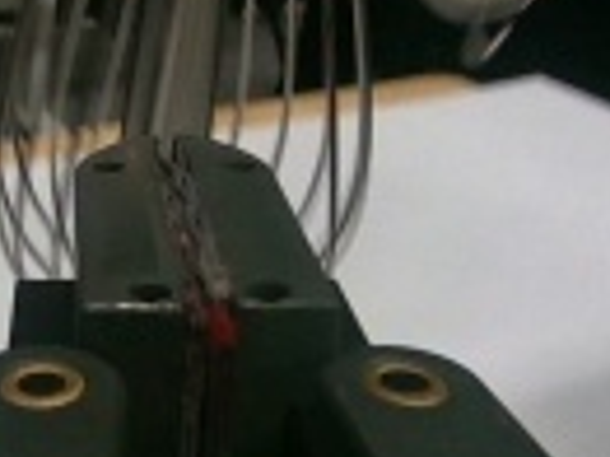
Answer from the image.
### Looking at this photo, what's the depth of the point at column 128, row 216 in millimeters? Use a full sentence.
Measured from the camera, the point at column 128, row 216 is 96 millimetres away.

### Can you tell how far the point at column 589, row 179 is from the camera in millimeters? Use a full sentence.
The point at column 589, row 179 appears at a camera distance of 634 millimetres.

### What's the straight distance from the point at column 72, row 324 over to the point at column 454, row 342 in millimeters? Use a full sentence.
The actual distance between the point at column 72, row 324 and the point at column 454, row 342 is close to 373 millimetres.

### How far back from the point at column 72, row 324 is the point at column 388, row 235 along the optical axis in millimeters? Use a full sentence.
The point at column 388, row 235 sits deeper in the scene than the point at column 72, row 324, by 435 millimetres.

### How much is the distance from the point at column 128, row 216 to the point at column 388, row 235 in millimeters? Use a full sentence.
Going straight from the point at column 128, row 216 to the point at column 388, row 235 covers 428 millimetres.

### Depth estimate for the point at column 454, row 342, please. Use millimeters. Use a full sentence.
The distance between the camera and the point at column 454, row 342 comes out to 448 millimetres.

